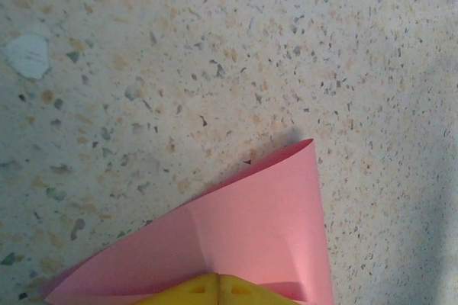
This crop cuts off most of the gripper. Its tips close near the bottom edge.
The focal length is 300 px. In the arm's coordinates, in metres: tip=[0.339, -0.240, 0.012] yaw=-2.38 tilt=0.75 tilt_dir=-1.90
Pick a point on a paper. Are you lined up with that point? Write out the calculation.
Paper: pixel (253, 229)
Going straight down, the gripper lands at: (213, 288)
Gap right in the image ≈ 0.015 m
Gap up in the image ≈ 0.017 m
Image right, in the arm's axes = (cos(yaw), sin(yaw)) = (cos(-2.38), sin(-2.38)) = (-0.724, -0.690)
Image up, in the arm's axes = (-sin(yaw), cos(yaw)) = (0.690, -0.724)
Move = gap right × image right + gap up × image up = 0.015 × (-0.724, -0.690) + 0.017 × (0.690, -0.724) = (0.001, -0.023) m
Target = tip + move = (0.339, -0.240) + (0.001, -0.023) = (0.340, -0.263) m
Distance to move = √(0.001² + (-0.023)²) = 0.023 m
Lined up (within 0.02 m)? 0.023 ≥ 0.02, so no
